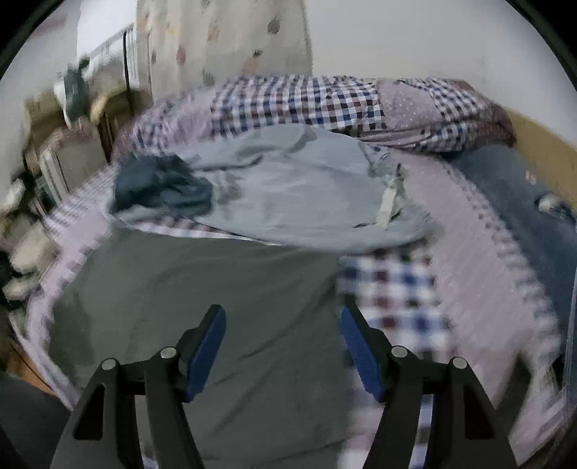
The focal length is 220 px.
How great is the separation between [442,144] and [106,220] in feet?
3.73

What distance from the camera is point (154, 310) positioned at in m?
0.24

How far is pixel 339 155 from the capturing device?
0.53 metres

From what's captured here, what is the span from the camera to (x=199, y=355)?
0.236 feet

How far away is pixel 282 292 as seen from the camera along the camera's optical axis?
0.903 ft

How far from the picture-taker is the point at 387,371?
64 millimetres

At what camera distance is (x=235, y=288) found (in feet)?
0.91

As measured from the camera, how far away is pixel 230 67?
35.69 inches

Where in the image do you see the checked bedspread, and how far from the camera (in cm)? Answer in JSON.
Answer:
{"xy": [392, 288], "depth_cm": 29.6}

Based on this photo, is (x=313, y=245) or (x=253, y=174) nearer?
(x=313, y=245)

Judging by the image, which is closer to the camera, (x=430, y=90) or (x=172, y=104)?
(x=430, y=90)

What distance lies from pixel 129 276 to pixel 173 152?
649 millimetres

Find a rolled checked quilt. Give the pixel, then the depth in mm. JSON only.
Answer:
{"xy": [324, 105], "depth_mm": 650}

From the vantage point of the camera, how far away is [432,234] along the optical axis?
0.37m

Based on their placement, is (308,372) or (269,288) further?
(269,288)

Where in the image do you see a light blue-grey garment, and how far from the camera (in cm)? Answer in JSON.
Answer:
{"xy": [288, 194], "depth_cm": 43.7}

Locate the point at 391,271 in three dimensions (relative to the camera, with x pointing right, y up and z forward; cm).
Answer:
(16.7, -3.3, 31.9)

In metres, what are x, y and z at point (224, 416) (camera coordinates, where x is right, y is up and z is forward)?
(-0.057, -0.156, 0.160)

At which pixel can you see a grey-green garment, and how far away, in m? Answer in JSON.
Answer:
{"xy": [202, 299], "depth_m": 0.262}

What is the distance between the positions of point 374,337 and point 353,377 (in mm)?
156

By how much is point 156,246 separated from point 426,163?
0.85 m
